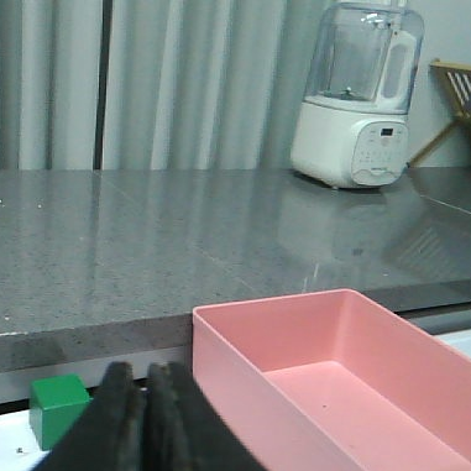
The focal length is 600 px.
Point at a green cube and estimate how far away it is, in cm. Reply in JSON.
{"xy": [61, 406], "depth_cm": 56.7}
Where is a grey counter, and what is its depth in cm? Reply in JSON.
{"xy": [6, 260], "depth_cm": 75.7}
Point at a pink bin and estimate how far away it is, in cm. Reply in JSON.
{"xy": [351, 409], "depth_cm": 69.5}
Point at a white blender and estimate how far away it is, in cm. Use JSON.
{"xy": [360, 93], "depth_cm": 128.6}
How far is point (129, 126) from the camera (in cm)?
126.5
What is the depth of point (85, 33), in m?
1.139
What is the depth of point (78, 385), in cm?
60.0
